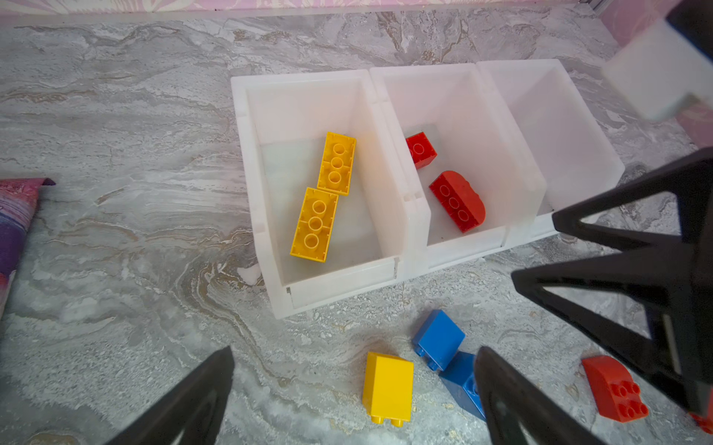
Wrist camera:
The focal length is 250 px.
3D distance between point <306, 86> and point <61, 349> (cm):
27.4
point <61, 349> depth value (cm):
19.1
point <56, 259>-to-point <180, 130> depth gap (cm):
5.7
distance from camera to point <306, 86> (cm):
22.0
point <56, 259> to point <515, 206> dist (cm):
40.5
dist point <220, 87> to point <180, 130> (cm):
6.8
